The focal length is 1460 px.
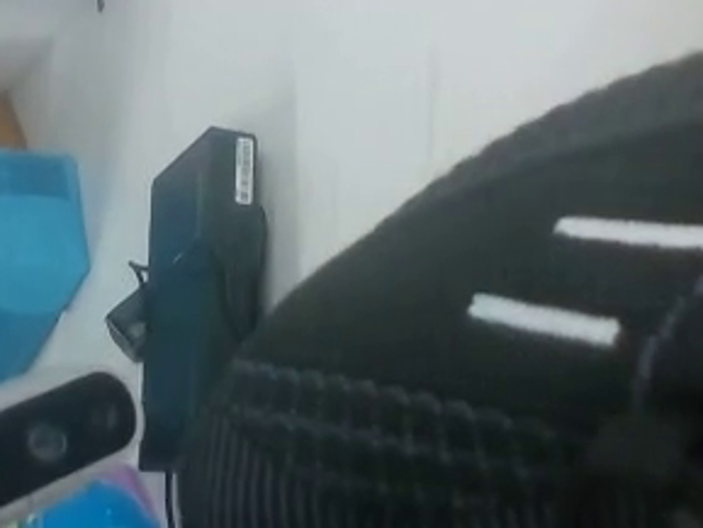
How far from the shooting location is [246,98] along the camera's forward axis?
895mm

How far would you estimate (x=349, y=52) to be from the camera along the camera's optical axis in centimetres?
79.9

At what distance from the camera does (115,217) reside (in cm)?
104.4

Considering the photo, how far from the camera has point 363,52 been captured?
2.581 ft

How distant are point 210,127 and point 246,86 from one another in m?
0.05

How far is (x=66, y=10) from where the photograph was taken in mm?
1140

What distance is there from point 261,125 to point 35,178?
0.28 m

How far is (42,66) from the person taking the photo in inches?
48.26

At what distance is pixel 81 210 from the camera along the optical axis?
1097 millimetres

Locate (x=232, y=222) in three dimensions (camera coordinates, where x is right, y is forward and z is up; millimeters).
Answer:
(-67, 828, 24)

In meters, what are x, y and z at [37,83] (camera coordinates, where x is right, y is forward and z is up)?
(-0.266, 1.235, 0.154)

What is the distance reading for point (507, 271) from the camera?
16.6cm

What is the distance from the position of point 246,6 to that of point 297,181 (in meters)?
0.15

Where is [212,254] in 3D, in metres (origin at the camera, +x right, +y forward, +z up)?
(-0.077, 0.815, 0.006)

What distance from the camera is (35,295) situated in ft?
3.52
